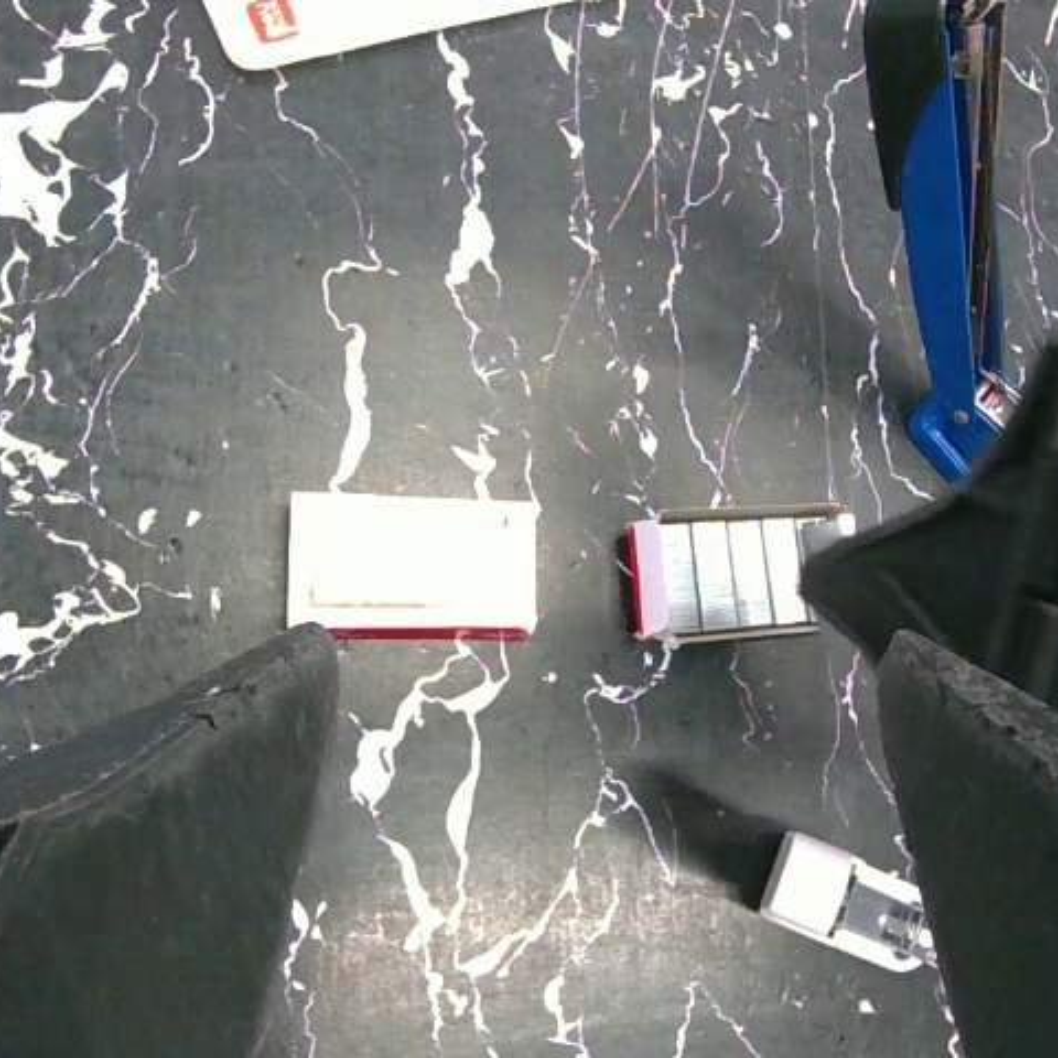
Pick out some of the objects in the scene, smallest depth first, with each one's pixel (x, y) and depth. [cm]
1. blue stapler: [933, 69]; 24.3 cm
2. white rectangular box: [360, 565]; 26.1 cm
3. small box of staples: [699, 574]; 30.5 cm

